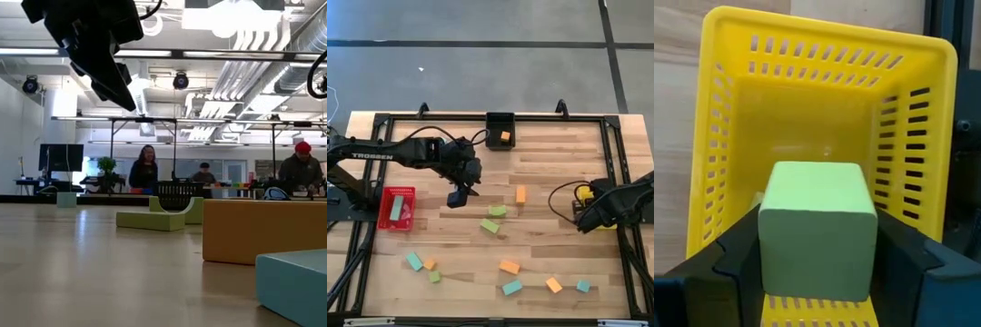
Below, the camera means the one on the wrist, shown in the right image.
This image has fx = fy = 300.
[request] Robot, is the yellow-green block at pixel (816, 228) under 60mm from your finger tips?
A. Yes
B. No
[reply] A
